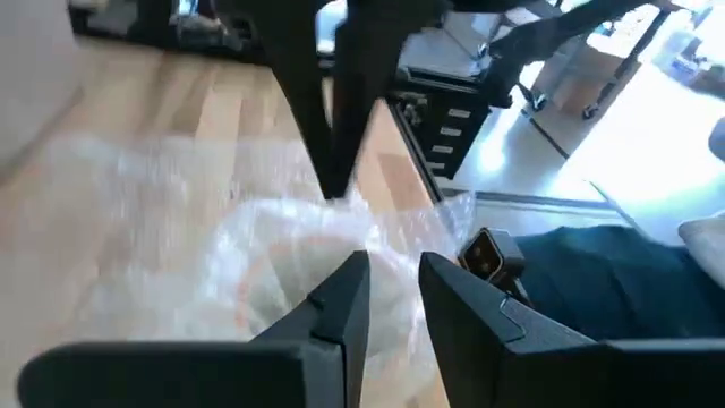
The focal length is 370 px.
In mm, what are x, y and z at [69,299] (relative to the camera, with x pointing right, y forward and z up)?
(-206, 253, -64)

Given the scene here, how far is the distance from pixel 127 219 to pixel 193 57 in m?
0.37

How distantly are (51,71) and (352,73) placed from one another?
39.6cm

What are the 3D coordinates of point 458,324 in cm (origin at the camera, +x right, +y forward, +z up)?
(2.0, 7.7, -2.5)

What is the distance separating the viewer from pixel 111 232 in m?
0.30

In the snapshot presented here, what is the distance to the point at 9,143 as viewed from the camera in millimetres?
320

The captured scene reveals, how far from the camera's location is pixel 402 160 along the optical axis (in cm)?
49.4

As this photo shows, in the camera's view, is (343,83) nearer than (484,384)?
No

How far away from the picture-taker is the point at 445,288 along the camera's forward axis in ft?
0.27

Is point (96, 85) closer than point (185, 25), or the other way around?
point (96, 85)

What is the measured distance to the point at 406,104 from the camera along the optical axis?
0.67 meters

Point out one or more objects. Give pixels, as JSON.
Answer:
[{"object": "bubble wrap", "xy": [339, 210]}]

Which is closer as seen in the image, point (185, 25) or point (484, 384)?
point (484, 384)

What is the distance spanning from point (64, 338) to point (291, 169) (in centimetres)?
25.4

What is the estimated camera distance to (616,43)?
2615 millimetres

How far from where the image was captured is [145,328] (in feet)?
0.82

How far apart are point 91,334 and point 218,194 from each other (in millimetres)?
162

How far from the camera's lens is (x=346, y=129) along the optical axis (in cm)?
15.1
